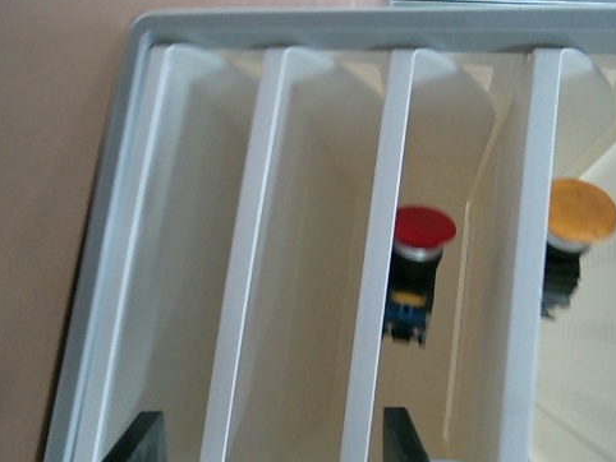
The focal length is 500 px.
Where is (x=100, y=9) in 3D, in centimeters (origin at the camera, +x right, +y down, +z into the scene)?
(-10.7, -11.4, 25.5)

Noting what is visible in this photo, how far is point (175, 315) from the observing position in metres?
0.306

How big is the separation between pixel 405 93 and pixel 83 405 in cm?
22.3

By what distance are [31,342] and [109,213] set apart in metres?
0.073

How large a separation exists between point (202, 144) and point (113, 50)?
2.95 inches

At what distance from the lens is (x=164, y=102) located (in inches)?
10.85

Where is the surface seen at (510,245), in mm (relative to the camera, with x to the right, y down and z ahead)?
(96, 7, 234)

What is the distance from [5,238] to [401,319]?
20.4 cm

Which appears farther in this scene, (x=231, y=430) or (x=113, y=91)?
(x=113, y=91)

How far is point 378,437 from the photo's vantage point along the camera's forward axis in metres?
0.258

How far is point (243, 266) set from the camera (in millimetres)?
248

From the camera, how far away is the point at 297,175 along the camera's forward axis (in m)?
0.321

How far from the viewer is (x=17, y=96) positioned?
0.693 ft

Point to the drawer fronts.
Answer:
(316, 300)

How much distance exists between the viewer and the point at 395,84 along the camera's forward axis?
24.6 centimetres

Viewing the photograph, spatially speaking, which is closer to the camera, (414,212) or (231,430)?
(231,430)

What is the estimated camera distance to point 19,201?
0.717 feet
